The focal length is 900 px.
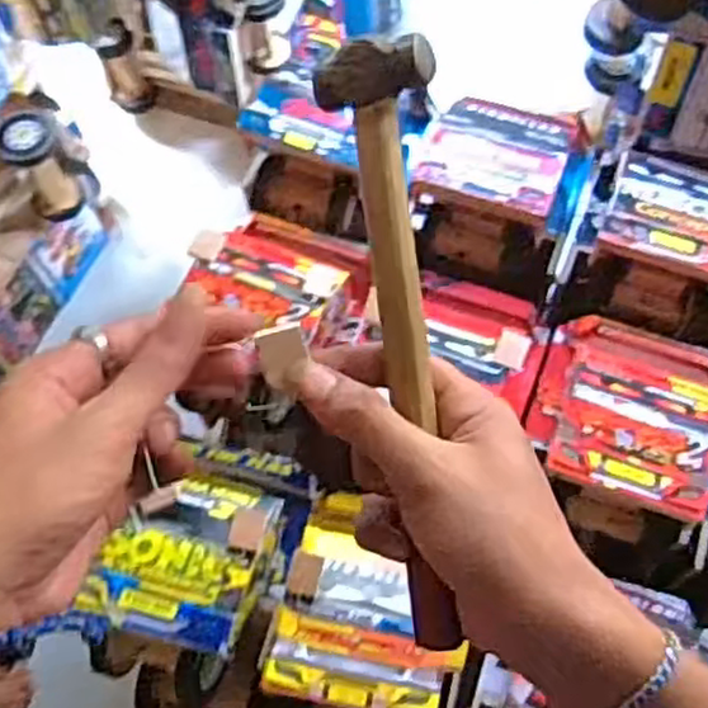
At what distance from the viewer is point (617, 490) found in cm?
54.5

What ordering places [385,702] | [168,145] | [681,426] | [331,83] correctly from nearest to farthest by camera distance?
[331,83] → [385,702] → [681,426] → [168,145]

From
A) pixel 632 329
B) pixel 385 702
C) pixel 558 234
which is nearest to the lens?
pixel 385 702

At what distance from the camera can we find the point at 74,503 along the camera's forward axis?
31.2 cm

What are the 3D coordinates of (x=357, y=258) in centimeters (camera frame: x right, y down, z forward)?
(0.3, -7.3, 69.1)

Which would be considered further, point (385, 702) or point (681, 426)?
point (681, 426)

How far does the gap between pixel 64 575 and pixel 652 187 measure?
485 millimetres

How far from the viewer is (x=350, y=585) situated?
1.744 feet

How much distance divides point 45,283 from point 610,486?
63.7 cm

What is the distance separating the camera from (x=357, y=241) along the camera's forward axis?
2.322 feet

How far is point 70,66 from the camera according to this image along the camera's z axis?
1050mm

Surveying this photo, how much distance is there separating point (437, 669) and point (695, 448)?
0.699 feet

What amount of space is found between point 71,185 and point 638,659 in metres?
0.714

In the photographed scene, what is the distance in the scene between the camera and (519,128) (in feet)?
2.210

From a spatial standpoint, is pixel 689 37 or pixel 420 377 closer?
pixel 420 377

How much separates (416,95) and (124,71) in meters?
0.451

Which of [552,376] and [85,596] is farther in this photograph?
[552,376]

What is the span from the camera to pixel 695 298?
0.630 m

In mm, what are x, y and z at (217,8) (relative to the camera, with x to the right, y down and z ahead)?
(-123, -313, 830)

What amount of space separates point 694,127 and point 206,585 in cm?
56.4

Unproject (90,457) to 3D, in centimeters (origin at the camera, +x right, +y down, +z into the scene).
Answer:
(-9.3, 3.7, 31.6)

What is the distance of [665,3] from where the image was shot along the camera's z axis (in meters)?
0.679

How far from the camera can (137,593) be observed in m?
0.529
